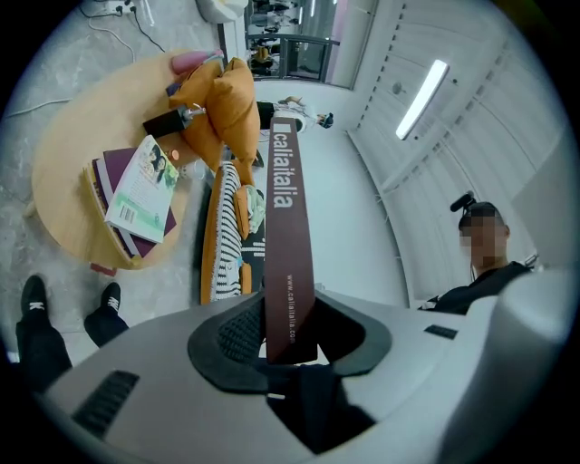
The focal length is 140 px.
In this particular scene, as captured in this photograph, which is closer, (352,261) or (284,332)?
(284,332)

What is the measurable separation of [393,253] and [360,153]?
2150 millimetres

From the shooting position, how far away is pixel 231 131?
427 millimetres

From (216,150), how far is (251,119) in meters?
0.21

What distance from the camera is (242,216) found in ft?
4.60

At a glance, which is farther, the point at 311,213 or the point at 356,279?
the point at 311,213

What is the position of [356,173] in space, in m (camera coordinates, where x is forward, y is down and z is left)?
(2.474, -1.127, -1.395)

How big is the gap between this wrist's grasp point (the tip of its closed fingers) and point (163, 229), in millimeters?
349

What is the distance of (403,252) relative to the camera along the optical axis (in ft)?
5.64

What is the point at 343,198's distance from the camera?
7.311ft

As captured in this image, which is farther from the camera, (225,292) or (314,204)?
(314,204)

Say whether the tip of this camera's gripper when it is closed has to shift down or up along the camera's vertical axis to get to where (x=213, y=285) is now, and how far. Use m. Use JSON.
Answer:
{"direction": "down", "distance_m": 0.383}

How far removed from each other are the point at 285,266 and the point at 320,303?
0.04 m

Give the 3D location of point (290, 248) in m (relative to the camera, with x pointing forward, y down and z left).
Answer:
(0.103, 0.015, -0.003)

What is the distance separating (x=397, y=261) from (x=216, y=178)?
2.83 m

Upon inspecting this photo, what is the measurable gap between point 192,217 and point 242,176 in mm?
770

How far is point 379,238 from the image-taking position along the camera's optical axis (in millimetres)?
1976

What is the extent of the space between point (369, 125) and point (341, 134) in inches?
31.18

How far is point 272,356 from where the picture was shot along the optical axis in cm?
7.8

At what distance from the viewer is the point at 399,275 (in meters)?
1.75

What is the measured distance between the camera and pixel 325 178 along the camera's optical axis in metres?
2.36

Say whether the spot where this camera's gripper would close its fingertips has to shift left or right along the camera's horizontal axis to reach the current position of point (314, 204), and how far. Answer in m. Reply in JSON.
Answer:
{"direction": "right", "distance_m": 0.420}

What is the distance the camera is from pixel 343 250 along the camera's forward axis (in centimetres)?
187.6

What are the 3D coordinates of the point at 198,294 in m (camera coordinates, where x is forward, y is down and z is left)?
(1.124, 0.635, 0.852)

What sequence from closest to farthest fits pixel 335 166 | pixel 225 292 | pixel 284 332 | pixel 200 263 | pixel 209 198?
pixel 284 332 → pixel 225 292 → pixel 200 263 → pixel 209 198 → pixel 335 166

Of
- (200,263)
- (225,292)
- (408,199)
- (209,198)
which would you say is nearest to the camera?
(225,292)

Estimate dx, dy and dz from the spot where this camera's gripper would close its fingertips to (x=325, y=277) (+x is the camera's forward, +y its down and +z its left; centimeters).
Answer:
(160.8, 58.4, -50.2)
